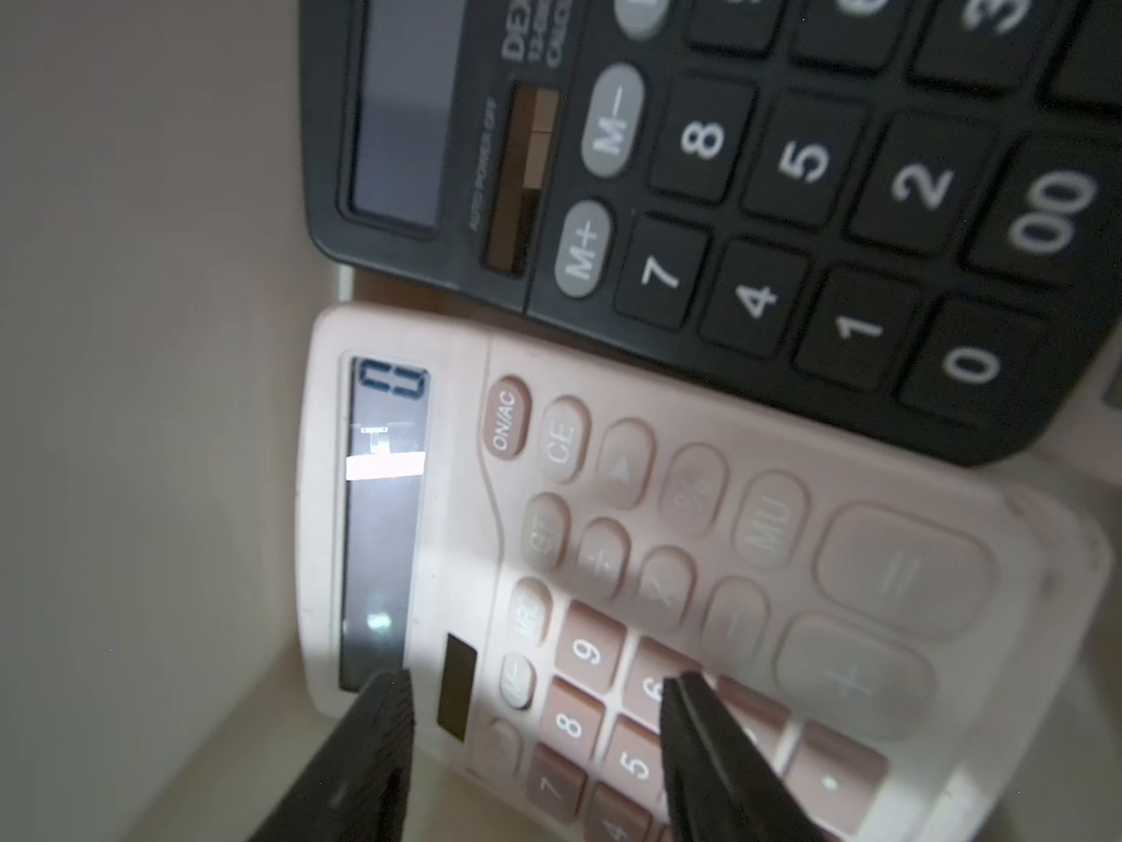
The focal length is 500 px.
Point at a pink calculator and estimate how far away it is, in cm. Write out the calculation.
Location: (573, 528)
Opposite edges: (297, 522), (1033, 734)
Apparent span = √((1033 − 297)² + (734 − 522)²) = 766 px
Real span ≈ 14.8 cm
Depth = focal length × real span ÷ apparent span = 500 × 14.8 ÷ 766 = 9.7 cm
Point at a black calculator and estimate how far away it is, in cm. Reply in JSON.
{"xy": [847, 188], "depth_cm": 7.8}
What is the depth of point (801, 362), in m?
0.086
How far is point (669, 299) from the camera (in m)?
0.092
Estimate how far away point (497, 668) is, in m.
0.124
